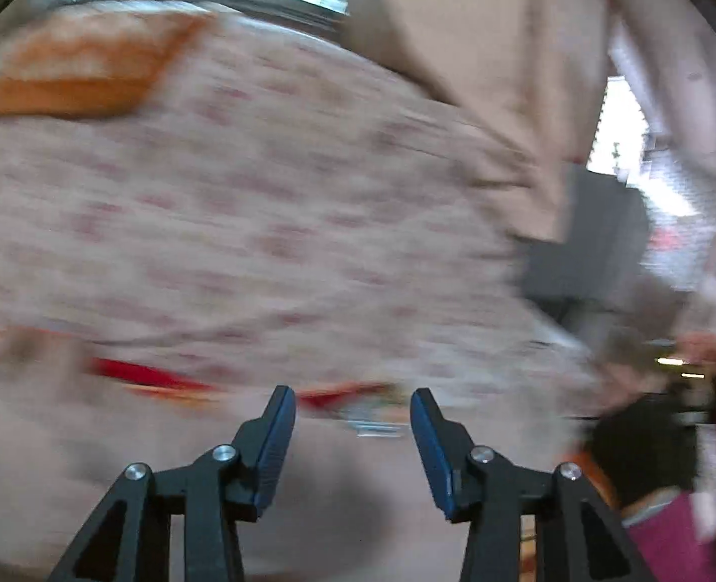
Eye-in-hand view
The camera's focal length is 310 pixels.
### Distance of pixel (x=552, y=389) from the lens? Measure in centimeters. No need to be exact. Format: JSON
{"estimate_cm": 35}

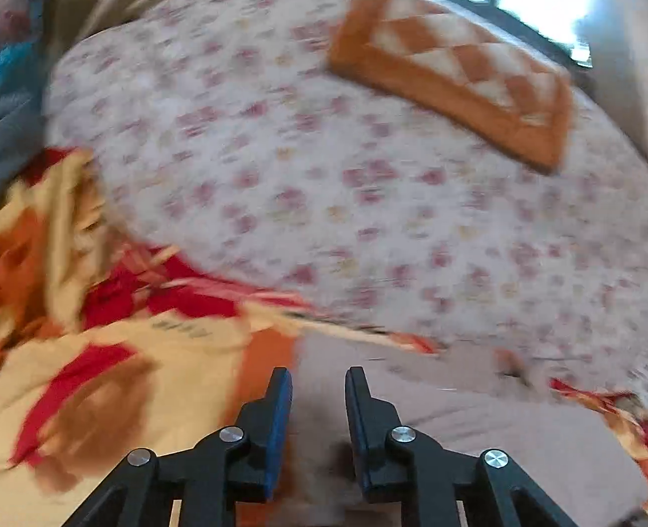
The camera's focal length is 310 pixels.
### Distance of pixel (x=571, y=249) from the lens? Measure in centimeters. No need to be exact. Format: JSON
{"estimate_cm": 41}

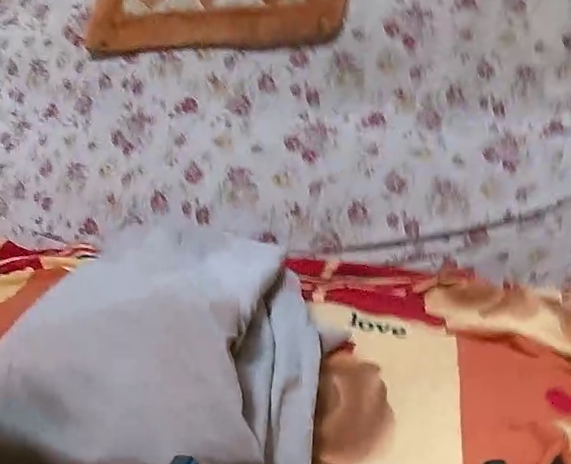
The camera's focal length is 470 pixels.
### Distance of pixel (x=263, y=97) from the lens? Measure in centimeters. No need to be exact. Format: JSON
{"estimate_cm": 63}

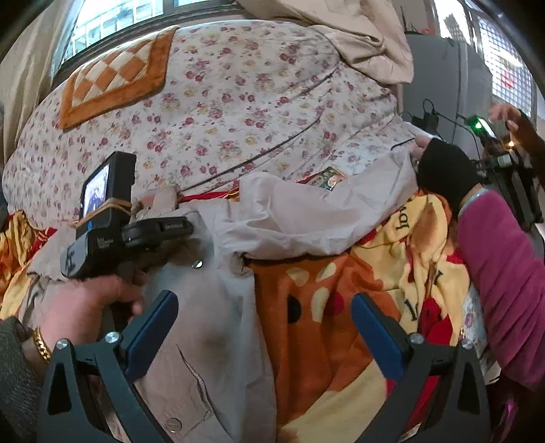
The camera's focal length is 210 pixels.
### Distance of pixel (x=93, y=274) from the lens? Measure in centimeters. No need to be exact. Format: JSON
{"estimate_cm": 12}

